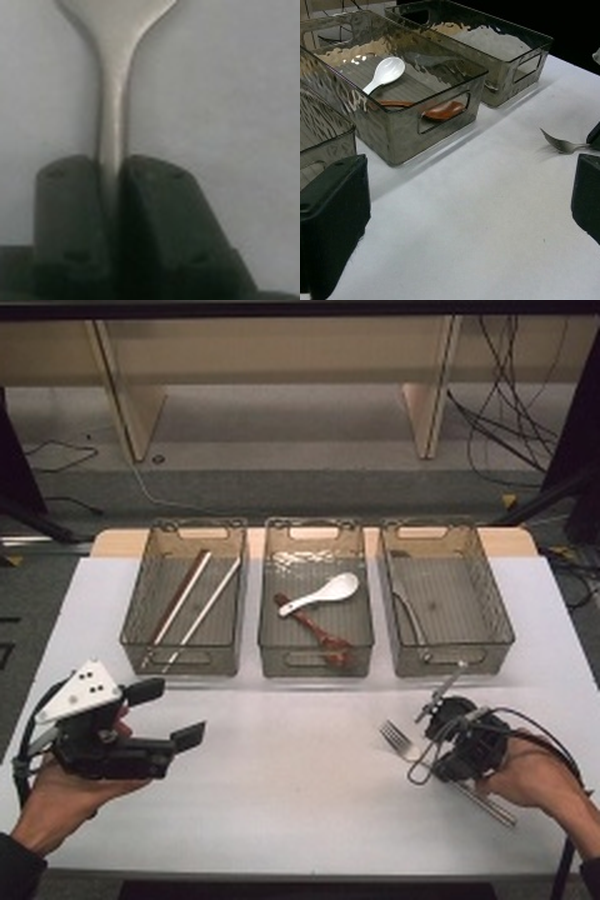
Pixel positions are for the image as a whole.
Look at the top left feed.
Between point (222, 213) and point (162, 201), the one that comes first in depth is point (162, 201).
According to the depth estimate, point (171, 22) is 0.111 m from the camera.
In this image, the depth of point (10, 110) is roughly 0.110 m.
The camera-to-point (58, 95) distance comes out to 0.110 m.
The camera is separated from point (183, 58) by 0.113 m.
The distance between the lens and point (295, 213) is 0.116 m.
